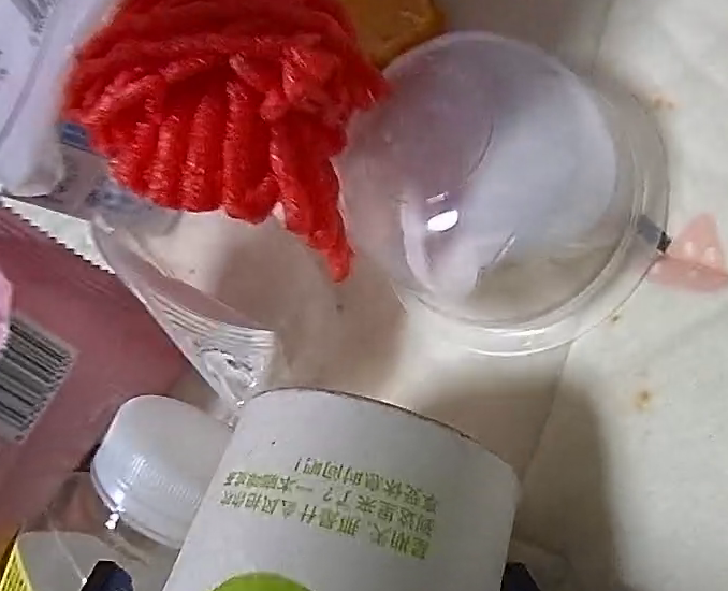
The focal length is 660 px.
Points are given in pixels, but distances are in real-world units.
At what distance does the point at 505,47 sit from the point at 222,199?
6.0 cm

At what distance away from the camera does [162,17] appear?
0.329 feet

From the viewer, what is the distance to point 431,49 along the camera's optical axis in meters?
0.123

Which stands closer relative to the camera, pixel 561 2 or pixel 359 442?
pixel 359 442

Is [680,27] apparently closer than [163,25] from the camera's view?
No

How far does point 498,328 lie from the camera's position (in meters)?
0.139

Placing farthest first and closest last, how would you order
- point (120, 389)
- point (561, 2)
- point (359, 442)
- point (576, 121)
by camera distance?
point (120, 389) > point (561, 2) > point (576, 121) > point (359, 442)

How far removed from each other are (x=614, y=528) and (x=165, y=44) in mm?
116

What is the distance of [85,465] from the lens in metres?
0.167

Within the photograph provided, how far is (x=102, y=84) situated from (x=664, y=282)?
0.108m

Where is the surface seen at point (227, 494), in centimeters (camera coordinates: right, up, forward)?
(-2.1, -3.0, 9.7)

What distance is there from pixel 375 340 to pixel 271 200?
58 mm

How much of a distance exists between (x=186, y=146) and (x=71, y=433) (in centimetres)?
9.6

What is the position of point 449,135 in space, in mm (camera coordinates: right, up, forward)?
(16, 29, 118)

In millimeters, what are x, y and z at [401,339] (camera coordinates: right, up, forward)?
(9, -10, 154)

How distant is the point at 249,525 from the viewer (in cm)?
9.0

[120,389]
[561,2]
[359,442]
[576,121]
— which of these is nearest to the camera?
[359,442]

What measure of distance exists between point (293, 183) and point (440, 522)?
59mm

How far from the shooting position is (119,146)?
0.116 metres

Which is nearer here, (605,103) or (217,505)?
(217,505)

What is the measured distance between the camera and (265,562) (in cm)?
8.5

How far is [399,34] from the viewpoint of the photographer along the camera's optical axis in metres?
0.158

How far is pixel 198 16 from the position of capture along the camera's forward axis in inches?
3.99
